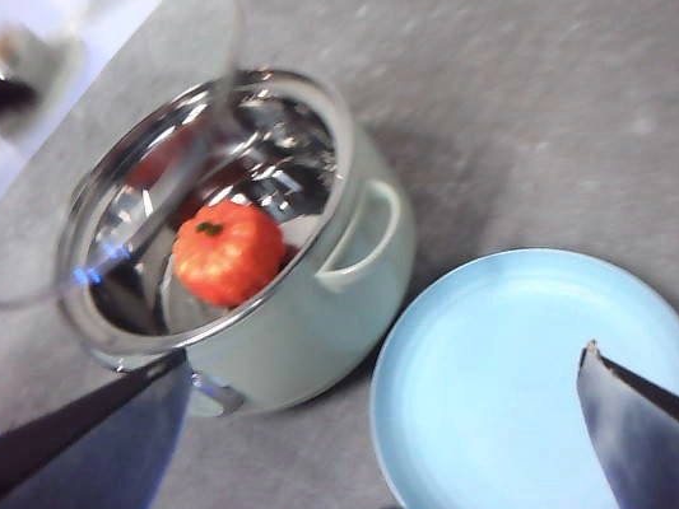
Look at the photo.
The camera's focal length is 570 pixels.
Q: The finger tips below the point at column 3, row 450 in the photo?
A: no
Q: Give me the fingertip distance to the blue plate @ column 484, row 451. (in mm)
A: 250 mm
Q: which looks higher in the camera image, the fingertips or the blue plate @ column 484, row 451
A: the fingertips
